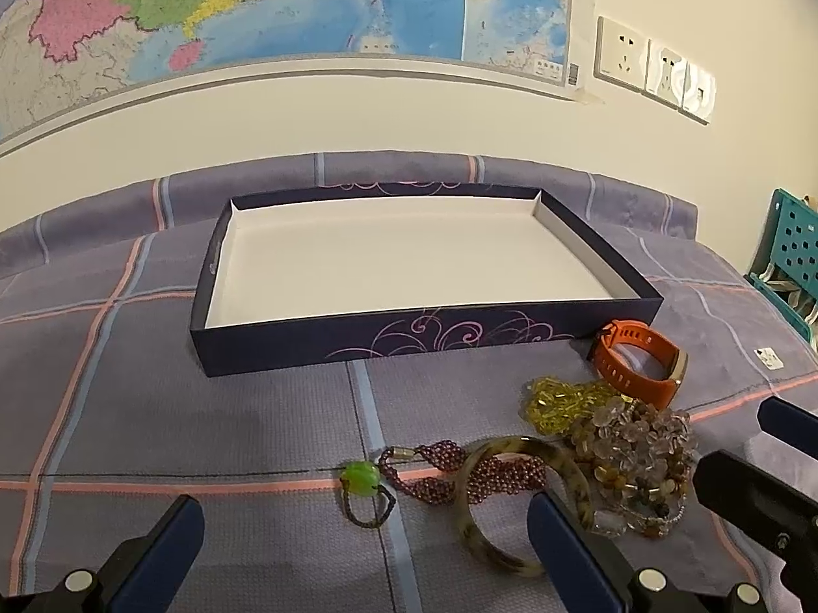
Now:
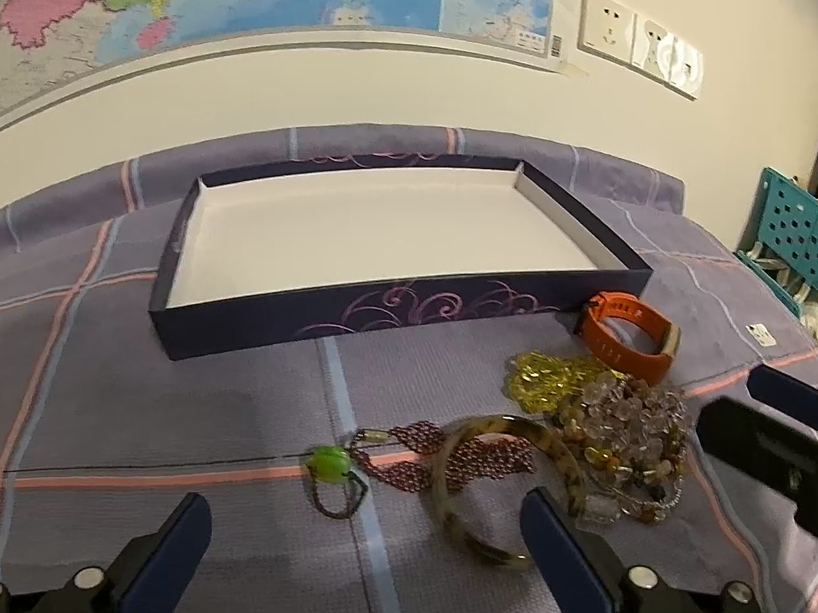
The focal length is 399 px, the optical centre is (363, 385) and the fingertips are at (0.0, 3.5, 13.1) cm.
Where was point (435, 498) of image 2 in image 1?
[456, 511]
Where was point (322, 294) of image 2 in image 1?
[353, 320]
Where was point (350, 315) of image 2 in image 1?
[379, 340]
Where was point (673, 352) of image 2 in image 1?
[680, 377]
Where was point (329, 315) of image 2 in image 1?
[360, 340]
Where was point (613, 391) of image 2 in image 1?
[622, 414]
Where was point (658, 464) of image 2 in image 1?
[662, 483]
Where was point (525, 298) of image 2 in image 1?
[542, 326]
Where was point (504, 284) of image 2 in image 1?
[522, 313]
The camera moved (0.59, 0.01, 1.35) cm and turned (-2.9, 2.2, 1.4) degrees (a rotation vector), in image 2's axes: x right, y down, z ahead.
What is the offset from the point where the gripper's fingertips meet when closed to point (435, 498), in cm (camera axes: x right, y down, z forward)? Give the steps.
Same point in image 1: (456, 511)
Lens distortion: too large to triangulate
Depth by eye: about 13.8 cm
Right of the camera: about 2.6 cm
Down from the camera: about 4.1 cm
Offset = (right, down, depth) - fingertips = (2.6, 4.1, 13.8) - (0.0, 3.5, 13.1) = (2.6, 0.6, 0.7) cm
Would the fingertips close on that exact spot? maybe
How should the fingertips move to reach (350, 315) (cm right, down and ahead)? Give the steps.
Same point in image 1: (379, 340)
Lens distortion: small
Without the rotation = (379, 340) rotated by (2.9, -2.2, -1.4) degrees = (362, 319)
Disparity in x = 362 - 350 = 12 px
Pixels from centre = 362 - 363 = -1 px
Depth = (focal length * move right - pixels from centre * move ahead) / disparity = (399 * 0.59 - (-1) * 1.35) / 12 = (235.41 - (-1.35)) / 12 = 236.76 / 12 = 19.7 cm
Right of the camera = (x - centre x) * depth / focal length = (350 - 363) * 19.7 / 399 = -0.6 cm
Down from the camera = (y - centre y) * depth / focal length = (315 - 385) * 19.7 / 399 = -3.5 cm
Offset = (right, down, depth) - fingertips = (-0.6, -3.5, 19.7) - (0.0, 3.5, 13.1) = (-0.6, -7.0, 6.6) cm
Would the fingertips close on that exact spot? no
